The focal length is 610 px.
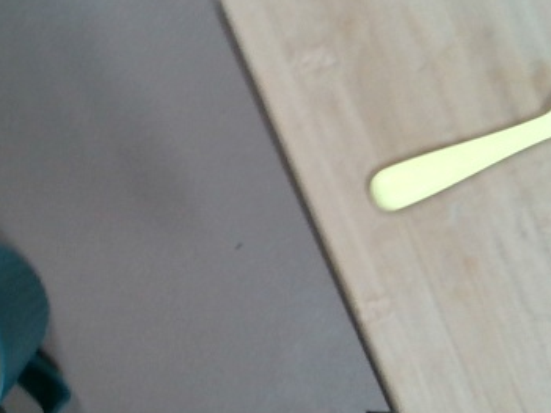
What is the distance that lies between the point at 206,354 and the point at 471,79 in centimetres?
20.4

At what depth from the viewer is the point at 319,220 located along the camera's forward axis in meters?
0.322

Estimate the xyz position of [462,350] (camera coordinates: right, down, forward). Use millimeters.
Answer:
(100, 78, 337)

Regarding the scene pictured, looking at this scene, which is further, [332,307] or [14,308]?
[332,307]

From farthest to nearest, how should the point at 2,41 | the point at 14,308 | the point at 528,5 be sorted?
the point at 528,5 → the point at 2,41 → the point at 14,308

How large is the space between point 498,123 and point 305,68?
108 millimetres

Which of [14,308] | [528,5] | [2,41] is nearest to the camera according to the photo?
[14,308]

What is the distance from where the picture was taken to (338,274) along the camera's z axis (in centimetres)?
32.6

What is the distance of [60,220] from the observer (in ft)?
1.036

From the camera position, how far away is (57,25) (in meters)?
0.312

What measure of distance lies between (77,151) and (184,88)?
0.216 ft

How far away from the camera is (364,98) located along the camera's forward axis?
1.057ft

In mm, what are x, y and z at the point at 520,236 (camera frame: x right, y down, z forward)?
(131, 16, 339)

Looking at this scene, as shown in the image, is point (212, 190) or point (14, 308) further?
point (212, 190)

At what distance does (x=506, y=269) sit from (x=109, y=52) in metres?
0.242

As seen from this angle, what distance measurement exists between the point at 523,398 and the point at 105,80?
0.934ft

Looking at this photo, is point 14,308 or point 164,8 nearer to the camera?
point 14,308

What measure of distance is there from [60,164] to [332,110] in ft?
0.477

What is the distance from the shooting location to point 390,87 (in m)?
0.324

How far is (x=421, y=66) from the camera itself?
326mm

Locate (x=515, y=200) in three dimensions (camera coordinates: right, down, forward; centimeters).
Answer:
(12.8, -0.3, 33.8)

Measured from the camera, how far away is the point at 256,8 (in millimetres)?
312

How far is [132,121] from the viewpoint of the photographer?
320 millimetres
